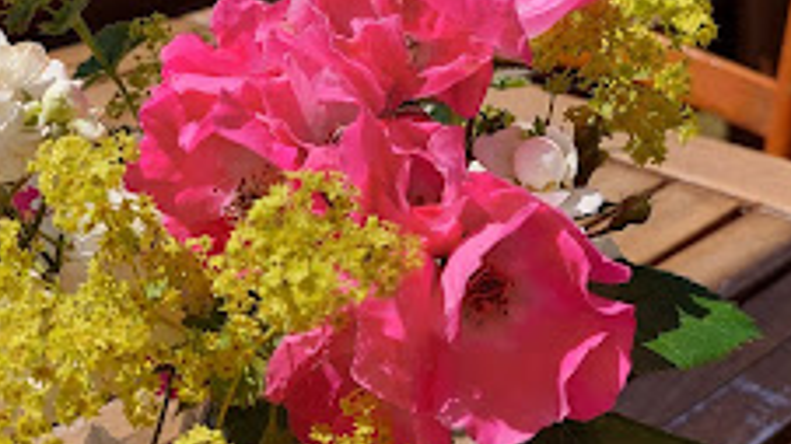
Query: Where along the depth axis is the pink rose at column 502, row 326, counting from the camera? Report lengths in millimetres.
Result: 510 mm
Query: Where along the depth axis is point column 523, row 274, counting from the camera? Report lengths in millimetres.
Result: 513 mm
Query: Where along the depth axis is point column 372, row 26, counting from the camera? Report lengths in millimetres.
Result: 520 mm
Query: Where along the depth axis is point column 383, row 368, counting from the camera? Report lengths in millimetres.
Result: 498 mm
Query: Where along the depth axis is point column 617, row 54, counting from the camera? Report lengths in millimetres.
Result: 573 mm
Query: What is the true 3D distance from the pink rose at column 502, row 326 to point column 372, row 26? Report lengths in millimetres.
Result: 77 mm
